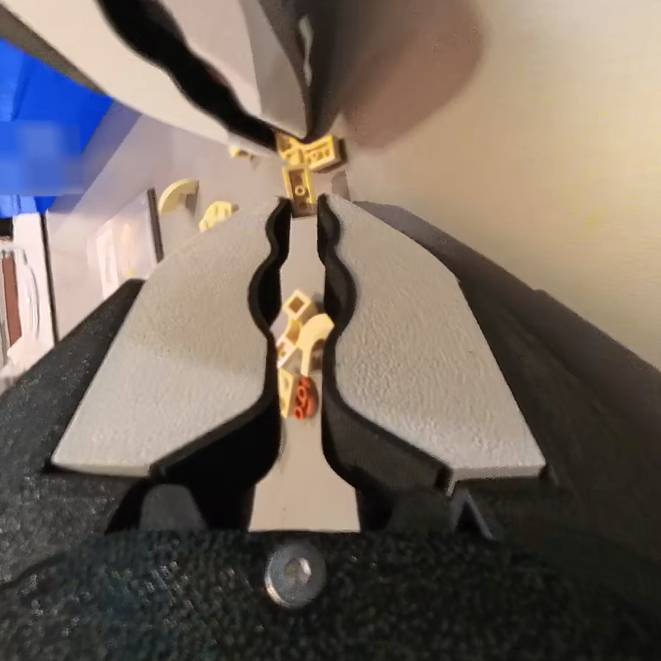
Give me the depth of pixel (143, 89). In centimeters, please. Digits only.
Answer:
13.4
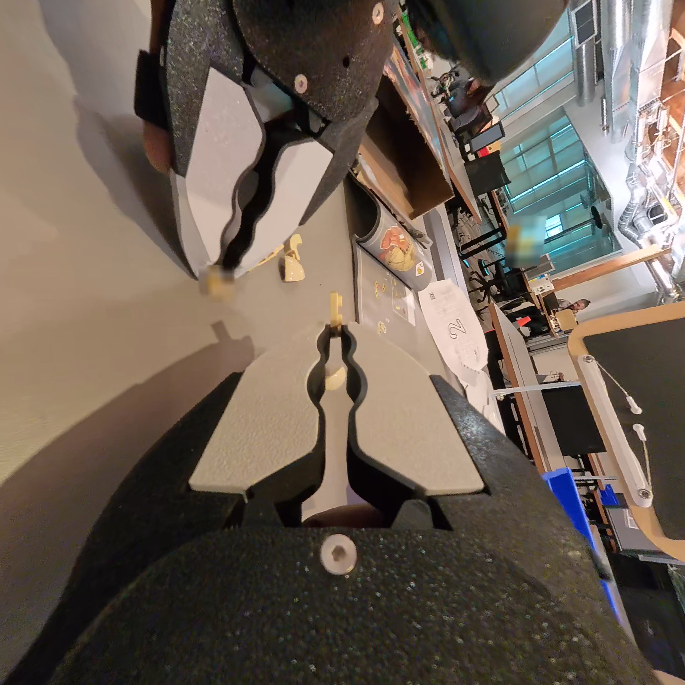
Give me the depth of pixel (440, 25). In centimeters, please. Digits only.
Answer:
7.5
